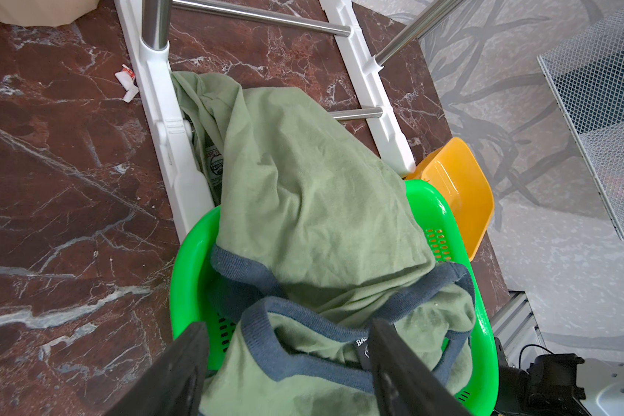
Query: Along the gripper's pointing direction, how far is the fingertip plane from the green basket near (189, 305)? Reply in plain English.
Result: The forward distance from the fingertips along the gripper's axis to the green basket near (189, 305) is 5.3 cm.
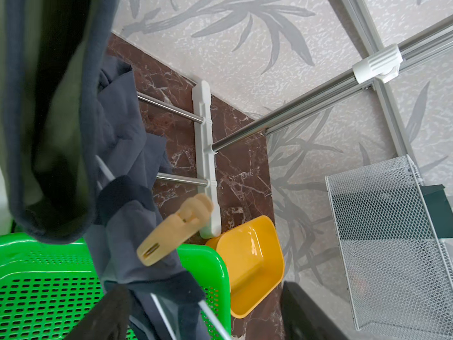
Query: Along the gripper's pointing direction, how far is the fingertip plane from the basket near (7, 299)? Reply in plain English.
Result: The forward distance from the fingertips along the gripper's axis to the basket near (7, 299) is 11.5 cm.
